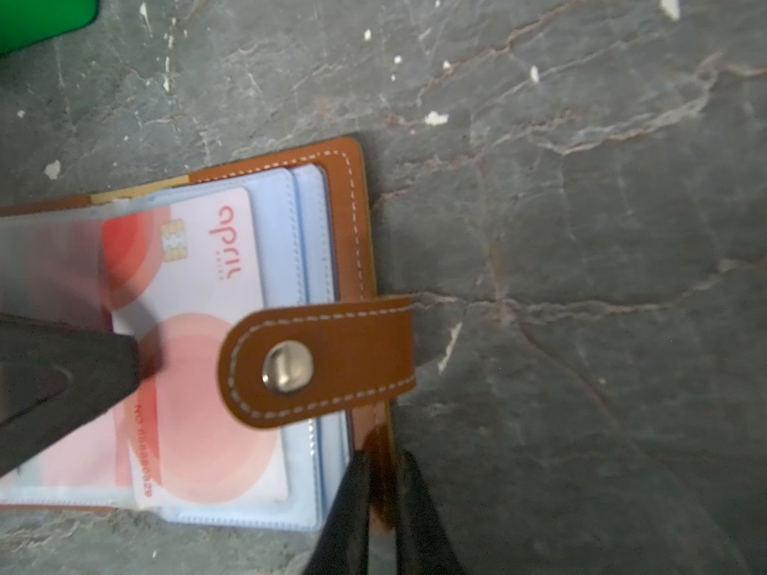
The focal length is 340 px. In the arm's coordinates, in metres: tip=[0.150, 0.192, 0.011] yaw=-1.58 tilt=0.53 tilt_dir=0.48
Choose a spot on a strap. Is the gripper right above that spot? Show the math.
Strap: at (340, 357)
Spot straight below the gripper: (380, 467)
Offset right in the image ≈ -0.002 m
Offset up in the image ≈ 0.034 m
Image right, in the arm's axes = (cos(yaw), sin(yaw)) = (cos(-1.58), sin(-1.58)) = (-0.009, -1.000)
Image up, in the arm's axes = (-sin(yaw), cos(yaw)) = (1.000, -0.009)
Move = offset right × image right + offset up × image up = -0.002 × (-0.009, -1.000) + 0.034 × (1.000, -0.009) = (0.034, 0.002) m
Target = tip + move = (0.150, 0.192) + (0.034, 0.002) = (0.184, 0.194) m
Distance to move = √(0.034² + 0.002²) = 0.034 m
Lined up (within 0.02 m)? 0.034 ≥ 0.02, so no
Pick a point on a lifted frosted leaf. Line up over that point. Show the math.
Lifted frosted leaf: at (37, 263)
Spot straight below the gripper: (380, 467)
Offset right in the image ≈ -0.123 m
Offset up in the image ≈ 0.054 m
Image right, in the arm's axes = (cos(yaw), sin(yaw)) = (cos(-1.58), sin(-1.58)) = (-0.009, -1.000)
Image up, in the arm's axes = (-sin(yaw), cos(yaw)) = (1.000, -0.009)
Move = offset right × image right + offset up × image up = -0.123 × (-0.009, -1.000) + 0.054 × (1.000, -0.009) = (0.055, 0.123) m
Target = tip + move = (0.150, 0.192) + (0.055, 0.123) = (0.205, 0.315) m
Distance to move = √(0.055² + 0.123²) = 0.135 m
Lined up before moving (within 0.02 m)? 0.135 ≥ 0.02, so no
